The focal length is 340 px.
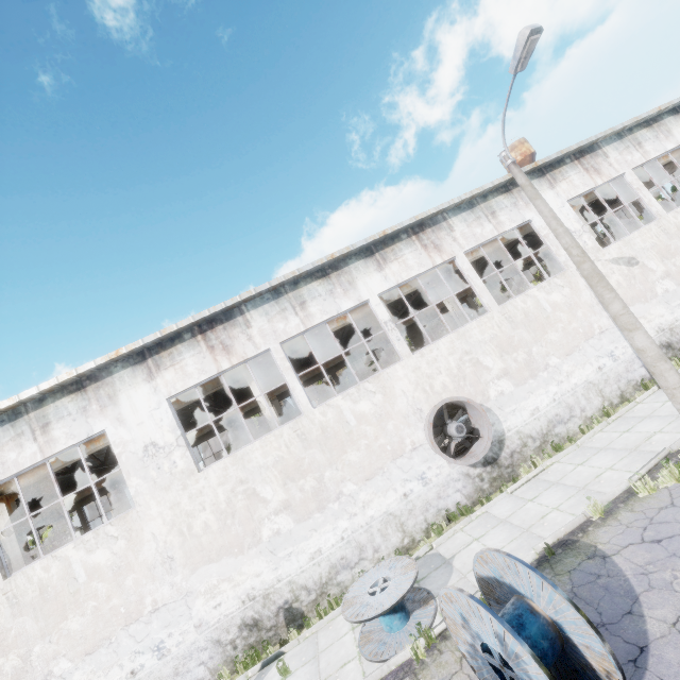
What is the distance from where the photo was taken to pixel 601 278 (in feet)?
28.6

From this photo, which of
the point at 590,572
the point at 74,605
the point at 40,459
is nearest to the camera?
the point at 590,572

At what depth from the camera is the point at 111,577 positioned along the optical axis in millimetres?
9820

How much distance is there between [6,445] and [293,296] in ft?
32.7

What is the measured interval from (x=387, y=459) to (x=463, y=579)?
3.93 meters

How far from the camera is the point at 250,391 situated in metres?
29.2

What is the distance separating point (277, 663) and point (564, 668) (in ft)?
22.3

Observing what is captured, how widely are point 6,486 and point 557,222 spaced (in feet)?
66.7

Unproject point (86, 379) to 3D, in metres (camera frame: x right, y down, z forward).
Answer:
(-8.26, 1.30, 11.08)

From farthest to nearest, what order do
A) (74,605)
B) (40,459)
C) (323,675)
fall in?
1. (40,459)
2. (74,605)
3. (323,675)

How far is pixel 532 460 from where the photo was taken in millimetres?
11555

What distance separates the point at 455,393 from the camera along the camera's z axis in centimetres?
1224

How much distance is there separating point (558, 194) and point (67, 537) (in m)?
46.8

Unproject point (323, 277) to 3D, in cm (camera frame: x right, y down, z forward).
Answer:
(-62, -235, 1284)

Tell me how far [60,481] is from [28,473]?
1438 cm

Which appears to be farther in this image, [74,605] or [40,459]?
[40,459]

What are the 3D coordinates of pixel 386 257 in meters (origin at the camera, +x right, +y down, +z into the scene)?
(1.81, -3.23, 13.32)

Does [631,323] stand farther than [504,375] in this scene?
No

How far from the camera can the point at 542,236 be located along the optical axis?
1452 cm

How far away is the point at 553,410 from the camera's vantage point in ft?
40.9

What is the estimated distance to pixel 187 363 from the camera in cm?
1153

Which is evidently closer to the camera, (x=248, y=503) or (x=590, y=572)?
(x=590, y=572)

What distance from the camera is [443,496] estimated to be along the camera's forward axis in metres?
11.3
